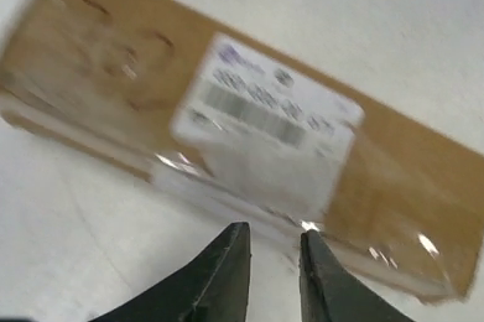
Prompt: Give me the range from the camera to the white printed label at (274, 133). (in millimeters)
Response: 207 mm.

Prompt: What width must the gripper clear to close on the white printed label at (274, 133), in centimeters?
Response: 7.3 cm.

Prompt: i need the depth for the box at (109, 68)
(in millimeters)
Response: 197 mm.

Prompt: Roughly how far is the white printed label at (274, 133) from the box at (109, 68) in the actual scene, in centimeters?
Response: 7.2 cm.

